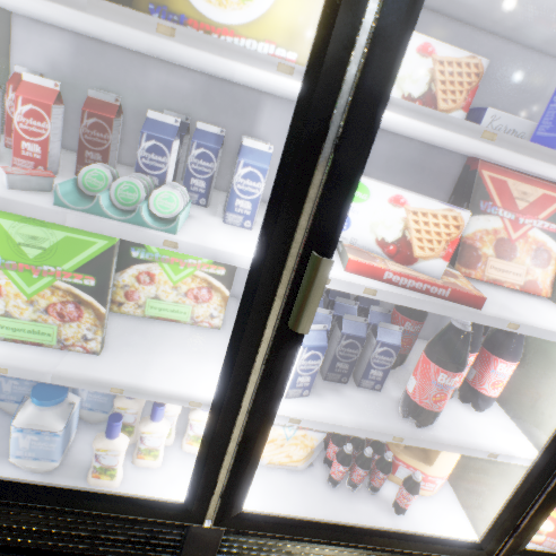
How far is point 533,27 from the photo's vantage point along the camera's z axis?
3.56 feet

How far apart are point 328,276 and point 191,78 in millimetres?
923

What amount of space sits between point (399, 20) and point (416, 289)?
63cm

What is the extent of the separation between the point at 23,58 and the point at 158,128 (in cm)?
70

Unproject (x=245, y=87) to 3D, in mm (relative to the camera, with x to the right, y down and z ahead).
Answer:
(-117, -693, 1257)

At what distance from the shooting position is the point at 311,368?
112 cm

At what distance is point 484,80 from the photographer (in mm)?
1290

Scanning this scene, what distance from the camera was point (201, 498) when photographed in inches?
45.0

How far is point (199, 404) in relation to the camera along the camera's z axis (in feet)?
3.41

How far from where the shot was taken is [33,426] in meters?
1.09

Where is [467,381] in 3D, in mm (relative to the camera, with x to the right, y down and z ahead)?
(695, 372, 1358)

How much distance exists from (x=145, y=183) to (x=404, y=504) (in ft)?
4.65

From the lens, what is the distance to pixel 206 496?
114 centimetres

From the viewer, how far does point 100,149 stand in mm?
1035

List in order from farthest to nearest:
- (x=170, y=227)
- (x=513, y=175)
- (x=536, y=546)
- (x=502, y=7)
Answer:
(x=536, y=546) → (x=513, y=175) → (x=502, y=7) → (x=170, y=227)

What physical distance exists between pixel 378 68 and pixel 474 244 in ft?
2.52

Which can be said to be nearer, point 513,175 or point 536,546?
point 513,175

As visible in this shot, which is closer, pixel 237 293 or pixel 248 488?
pixel 248 488

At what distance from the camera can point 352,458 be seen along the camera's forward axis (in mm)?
1395

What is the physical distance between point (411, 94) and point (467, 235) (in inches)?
20.1

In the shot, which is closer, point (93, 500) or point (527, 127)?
point (527, 127)

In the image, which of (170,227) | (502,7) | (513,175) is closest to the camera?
(170,227)

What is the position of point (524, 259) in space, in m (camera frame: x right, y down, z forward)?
(0.86, -0.07, 1.25)
